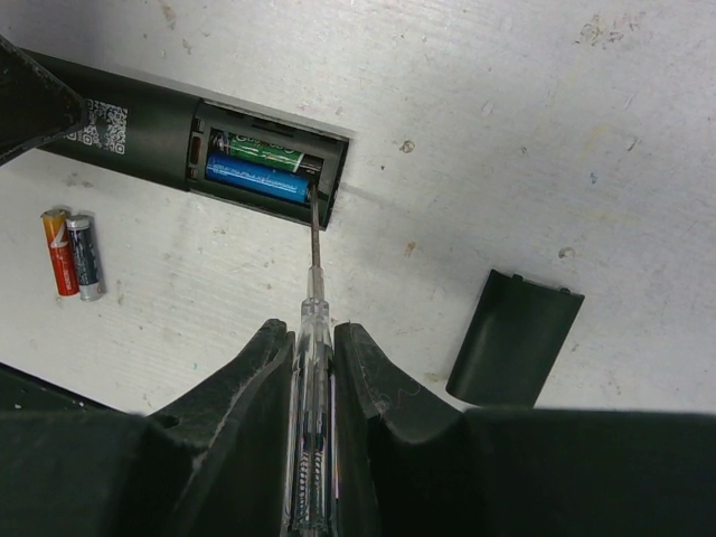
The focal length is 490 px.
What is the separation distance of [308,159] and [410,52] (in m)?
0.055

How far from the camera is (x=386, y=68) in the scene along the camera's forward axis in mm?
184

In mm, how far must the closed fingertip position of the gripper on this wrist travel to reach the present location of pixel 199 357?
123

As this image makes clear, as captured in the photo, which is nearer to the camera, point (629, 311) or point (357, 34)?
point (357, 34)

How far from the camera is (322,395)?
0.384 feet

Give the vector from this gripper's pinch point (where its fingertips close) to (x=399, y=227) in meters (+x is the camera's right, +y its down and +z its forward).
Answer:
(0.032, -0.035, 0.059)

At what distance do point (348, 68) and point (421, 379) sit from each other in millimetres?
143

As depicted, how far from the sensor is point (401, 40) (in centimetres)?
18.0

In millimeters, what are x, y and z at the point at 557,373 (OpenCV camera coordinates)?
(90, 47, 226)

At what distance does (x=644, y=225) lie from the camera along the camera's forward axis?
0.196m

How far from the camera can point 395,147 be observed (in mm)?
195

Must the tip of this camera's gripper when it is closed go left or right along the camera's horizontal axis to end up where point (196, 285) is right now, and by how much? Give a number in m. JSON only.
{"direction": "left", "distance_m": 0.064}

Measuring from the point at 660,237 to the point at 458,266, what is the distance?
0.255 ft

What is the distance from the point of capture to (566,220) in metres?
0.199

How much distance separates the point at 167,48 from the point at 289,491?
17.4cm

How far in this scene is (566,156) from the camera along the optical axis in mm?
189

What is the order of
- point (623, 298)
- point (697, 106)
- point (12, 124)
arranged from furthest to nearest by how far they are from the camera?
point (623, 298) → point (697, 106) → point (12, 124)

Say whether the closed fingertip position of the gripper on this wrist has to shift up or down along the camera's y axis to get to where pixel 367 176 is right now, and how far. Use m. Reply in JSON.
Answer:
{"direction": "up", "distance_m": 0.056}

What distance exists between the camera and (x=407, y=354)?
0.759ft

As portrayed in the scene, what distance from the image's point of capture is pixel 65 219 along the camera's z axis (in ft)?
0.721

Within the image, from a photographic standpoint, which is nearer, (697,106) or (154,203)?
(697,106)

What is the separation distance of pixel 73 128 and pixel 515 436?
201 mm

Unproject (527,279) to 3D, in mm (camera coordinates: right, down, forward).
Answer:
(71, 4, 210)

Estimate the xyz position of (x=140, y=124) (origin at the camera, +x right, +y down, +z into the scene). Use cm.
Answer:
(-8.7, -5.8, 18.8)

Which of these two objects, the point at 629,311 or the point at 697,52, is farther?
the point at 629,311

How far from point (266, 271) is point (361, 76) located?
0.310 feet

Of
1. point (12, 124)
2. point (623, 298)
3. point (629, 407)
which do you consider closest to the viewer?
point (12, 124)
